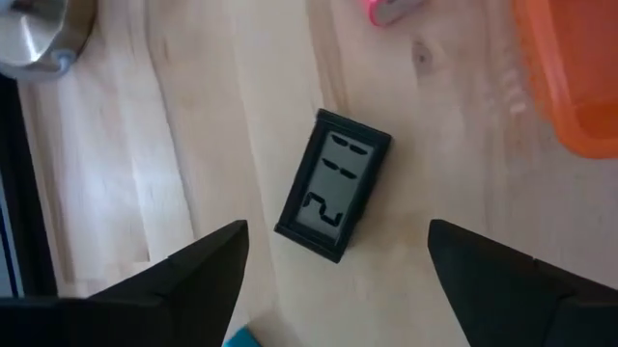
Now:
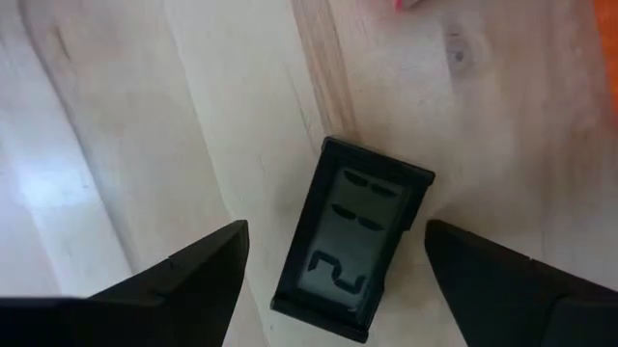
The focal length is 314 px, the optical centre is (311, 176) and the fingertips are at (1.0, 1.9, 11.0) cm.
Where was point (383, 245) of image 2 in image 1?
[356, 190]
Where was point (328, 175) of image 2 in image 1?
[320, 137]
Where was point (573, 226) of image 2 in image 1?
[510, 185]
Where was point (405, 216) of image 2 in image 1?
[372, 168]
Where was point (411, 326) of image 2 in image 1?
[382, 264]
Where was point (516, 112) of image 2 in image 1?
[463, 98]
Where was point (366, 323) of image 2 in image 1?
[340, 248]
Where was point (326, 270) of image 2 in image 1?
[316, 207]
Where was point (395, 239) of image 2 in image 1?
[366, 187]
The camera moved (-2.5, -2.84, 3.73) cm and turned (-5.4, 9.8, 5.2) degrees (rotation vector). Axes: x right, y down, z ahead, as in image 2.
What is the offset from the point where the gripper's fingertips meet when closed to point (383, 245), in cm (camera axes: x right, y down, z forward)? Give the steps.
In image 1: (356, 190)
Lens distortion: small
With the camera's turn undone = (356, 190) rotated by (5.4, -9.8, -5.2) degrees = (302, 159)
Parallax in y = 159 − 245 = -86 px
Pixels from centre = 159 − 176 = -17 px
Depth = (focal length × move down − pixels from centre × move ahead) / parallax = (314 × (-2.84) − (-17) × 3.73) / (-86) = (-891.76 − (-63.41)) / (-86) = -828.35 / (-86) = 9.6 cm
Right of the camera = (x − centre x) × depth / focal length = (383 − 311) × 9.6 / 314 = 2.2 cm
Down from the camera = (y − centre y) × depth / focal length = (245 − 176) × 9.6 / 314 = 2.1 cm
From the fingertips = (right, down, depth) − fingertips = (2.2, 2.1, 9.6) − (1.0, 1.9, 11.0) = (1.2, 0.2, -1.4) cm
If I closed now, would that point be between the fingertips? yes
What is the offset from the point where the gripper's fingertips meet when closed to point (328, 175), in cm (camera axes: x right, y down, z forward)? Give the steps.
In image 1: (320, 137)
Lens distortion: small
With the camera's turn undone = (320, 137) rotated by (5.4, -9.8, -5.2) degrees = (261, 108)
Parallax in x = 261 − 328 = -67 px
Pixels from centre = 261 − 311 = -50 px
Depth = (focal length × move right − pixels from centre × move ahead) / parallax = (314 × (-2.5) − (-50) × 3.73) / (-67) = (-785 − (-186.5)) / (-67) = -598.5 / (-67) = 8.9 cm
Right of the camera = (x − centre x) × depth / focal length = (328 − 311) × 8.9 / 314 = 0.5 cm
Down from the camera = (y − centre y) × depth / focal length = (175 − 176) × 8.9 / 314 = 0.0 cm
From the fingertips = (right, down, depth) − fingertips = (0.5, 0.0, 8.9) − (1.0, 1.9, 11.0) = (-0.5, -1.9, -2.1) cm
If I closed now, would that point be between the fingertips? no
